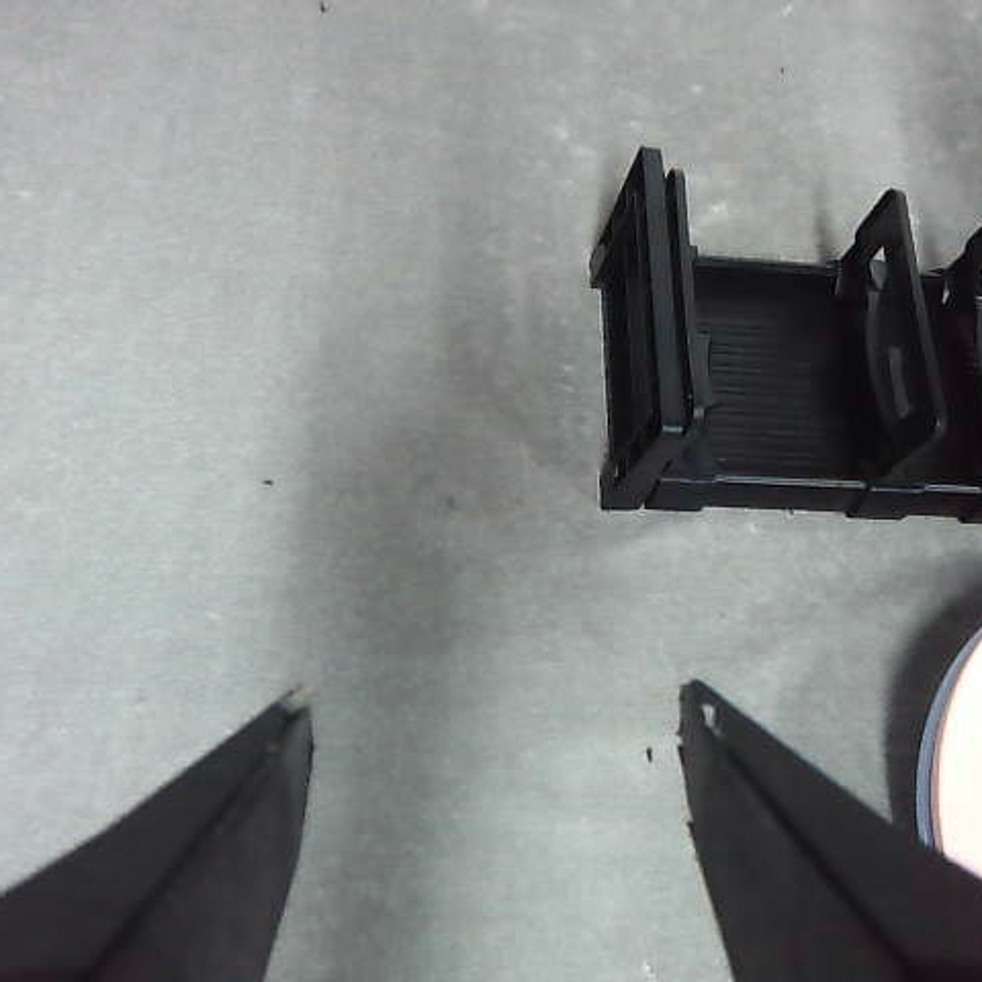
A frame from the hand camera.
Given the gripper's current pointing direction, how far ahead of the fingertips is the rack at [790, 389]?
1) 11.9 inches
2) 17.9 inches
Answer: 1)
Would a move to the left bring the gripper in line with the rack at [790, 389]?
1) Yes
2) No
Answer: 2)
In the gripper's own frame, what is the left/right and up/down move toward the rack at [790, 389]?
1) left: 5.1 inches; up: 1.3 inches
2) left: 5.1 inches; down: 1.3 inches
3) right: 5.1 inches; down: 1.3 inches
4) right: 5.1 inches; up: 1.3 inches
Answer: 3)
